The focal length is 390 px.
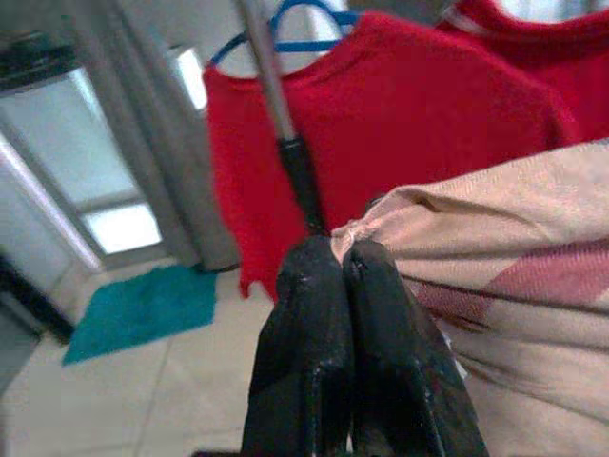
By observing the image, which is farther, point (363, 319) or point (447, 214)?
point (447, 214)

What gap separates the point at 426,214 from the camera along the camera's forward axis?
0.095 m

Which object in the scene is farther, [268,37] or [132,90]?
[132,90]

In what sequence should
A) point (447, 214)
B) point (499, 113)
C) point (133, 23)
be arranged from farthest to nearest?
point (133, 23) → point (499, 113) → point (447, 214)

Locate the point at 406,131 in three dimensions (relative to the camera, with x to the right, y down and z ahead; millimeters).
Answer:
(79, -78, 310)

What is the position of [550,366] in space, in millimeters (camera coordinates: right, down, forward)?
(59, 33, 94)

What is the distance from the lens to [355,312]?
7.0cm

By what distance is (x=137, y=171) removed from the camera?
106.9 cm

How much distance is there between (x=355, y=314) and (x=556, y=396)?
63 mm

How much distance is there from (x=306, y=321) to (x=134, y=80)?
0.972 metres

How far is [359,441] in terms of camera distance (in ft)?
0.211

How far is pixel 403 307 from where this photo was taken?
0.222 feet

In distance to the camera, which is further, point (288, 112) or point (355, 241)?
point (288, 112)

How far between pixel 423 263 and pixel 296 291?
0.040 metres

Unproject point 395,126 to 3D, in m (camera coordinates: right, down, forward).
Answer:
(0.070, -0.083, 0.311)

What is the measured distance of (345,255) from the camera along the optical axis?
0.280 ft

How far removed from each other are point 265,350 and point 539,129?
0.862 ft

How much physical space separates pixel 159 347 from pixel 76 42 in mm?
789

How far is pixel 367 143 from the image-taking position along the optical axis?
1.100 feet

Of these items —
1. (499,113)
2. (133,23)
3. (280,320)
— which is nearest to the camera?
(280,320)

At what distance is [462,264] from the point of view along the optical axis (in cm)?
9.2

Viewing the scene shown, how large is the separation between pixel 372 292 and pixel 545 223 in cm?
4.4

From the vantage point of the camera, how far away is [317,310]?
0.215 feet
